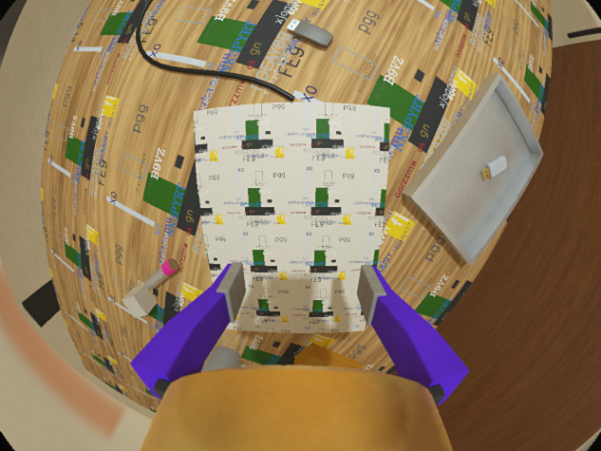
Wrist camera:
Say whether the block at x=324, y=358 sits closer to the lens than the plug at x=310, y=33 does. Nope
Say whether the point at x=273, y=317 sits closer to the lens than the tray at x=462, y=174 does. Nope
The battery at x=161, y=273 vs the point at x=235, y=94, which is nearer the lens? The point at x=235, y=94
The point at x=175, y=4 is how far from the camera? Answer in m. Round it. Around 0.15 metres
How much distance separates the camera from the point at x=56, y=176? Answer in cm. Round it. Around 22 centimetres
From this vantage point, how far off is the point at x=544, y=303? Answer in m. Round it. Around 0.24 metres
